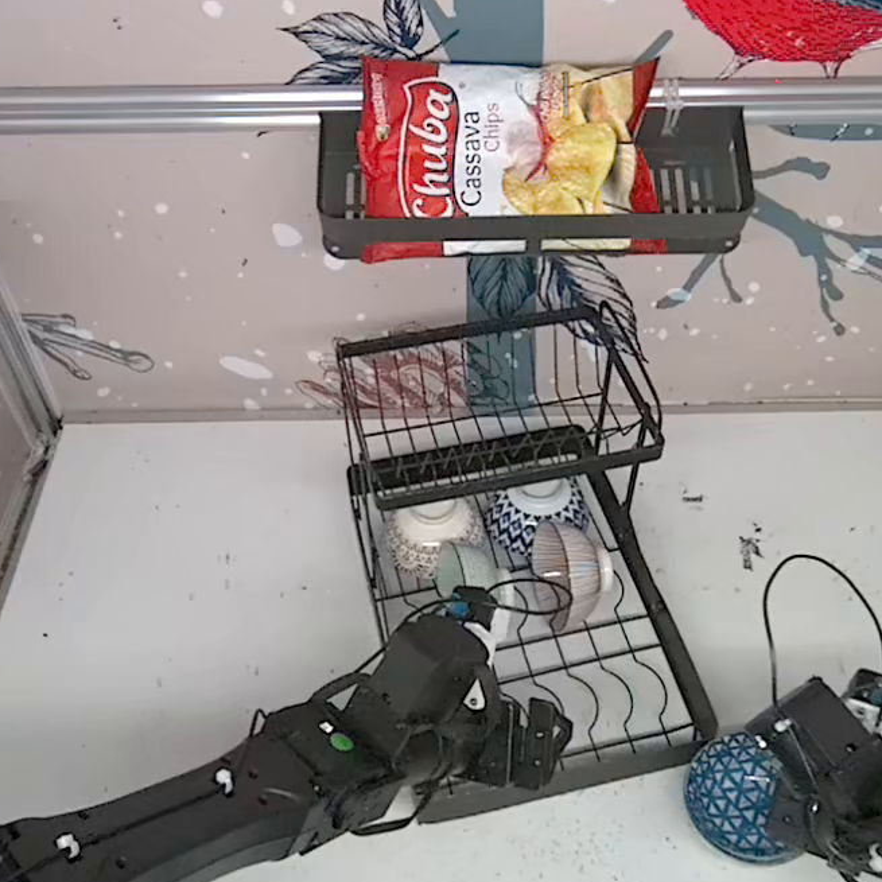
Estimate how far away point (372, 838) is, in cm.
69.1
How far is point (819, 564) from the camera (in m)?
0.713
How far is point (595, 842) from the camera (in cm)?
88.6
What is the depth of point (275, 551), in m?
1.107
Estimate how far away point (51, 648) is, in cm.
103.4
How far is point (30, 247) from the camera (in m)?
1.084
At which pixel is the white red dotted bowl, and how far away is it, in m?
(445, 543), 1.032 m
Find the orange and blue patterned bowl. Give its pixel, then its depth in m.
(517, 516), 1.046 m
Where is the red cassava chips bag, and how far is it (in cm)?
(438, 140), 89.0 cm
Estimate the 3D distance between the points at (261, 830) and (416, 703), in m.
0.134
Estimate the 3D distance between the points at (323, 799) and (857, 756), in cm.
34.8
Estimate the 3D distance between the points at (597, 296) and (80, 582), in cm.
67.5
